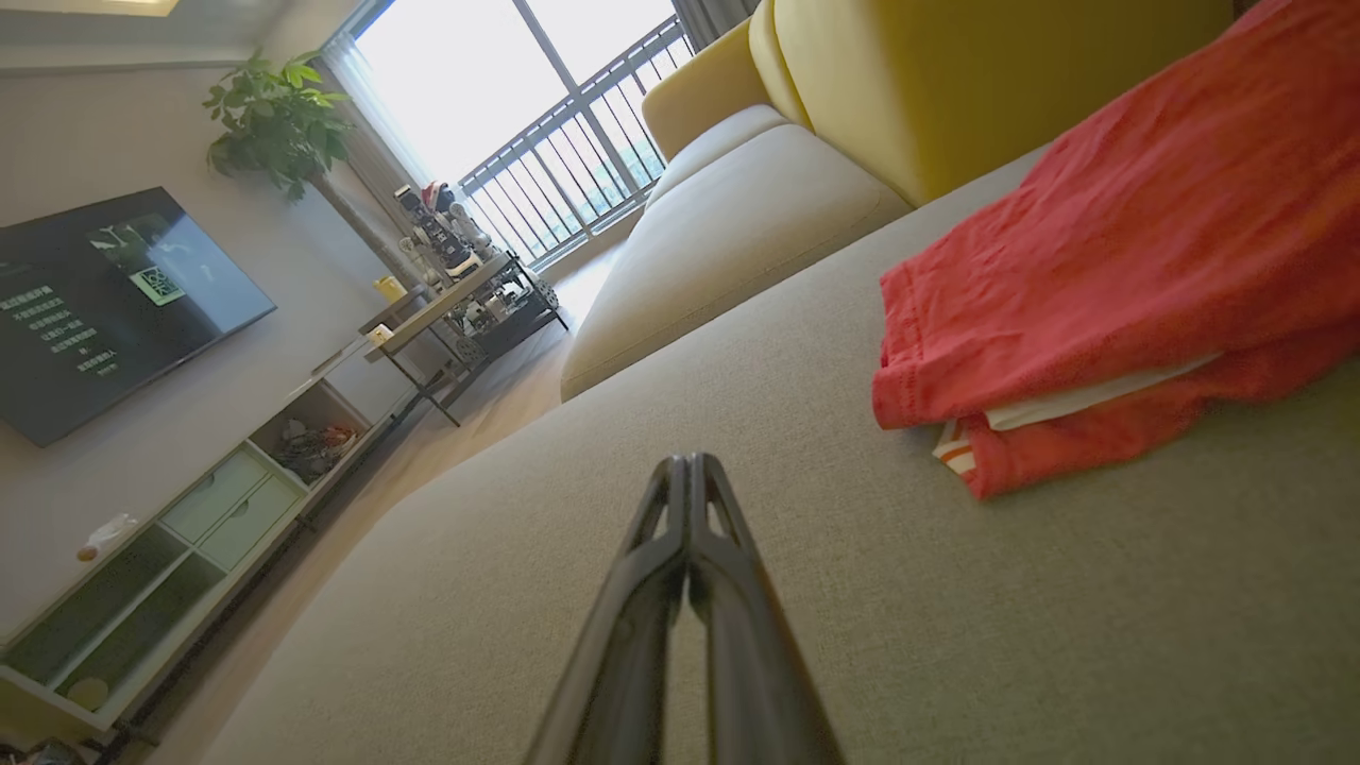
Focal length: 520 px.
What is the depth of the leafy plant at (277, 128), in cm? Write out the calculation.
Physical size ~ 63.7 cm
Endpoints: (276, 68), (278, 188)
Size in the image = sqrt((278 - 276)**2 + (188 - 68)**2) = 120 px
Distance = focal length * physical size / size in the image = 520 * 63.7 / 120 = 276.0 cm
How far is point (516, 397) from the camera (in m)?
2.191
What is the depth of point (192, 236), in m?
2.453
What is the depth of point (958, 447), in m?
0.221
